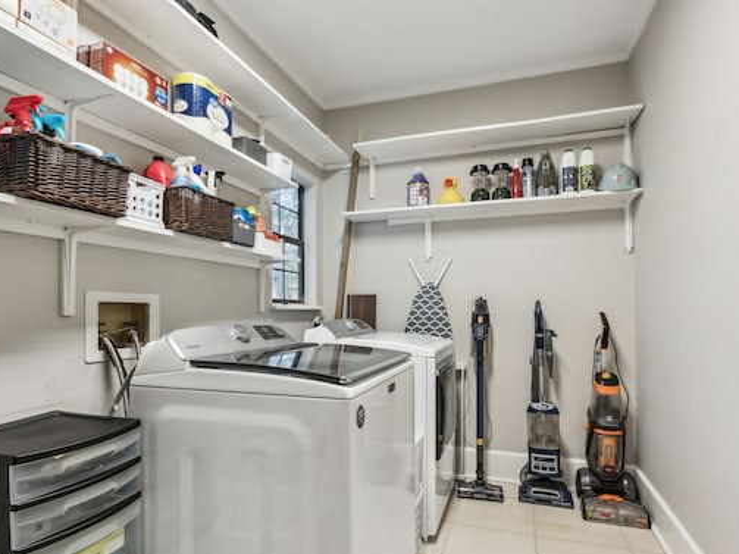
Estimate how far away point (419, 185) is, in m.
3.00
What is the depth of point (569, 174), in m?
2.70
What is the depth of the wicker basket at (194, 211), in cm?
162.5
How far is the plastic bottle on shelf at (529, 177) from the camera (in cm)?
281.1
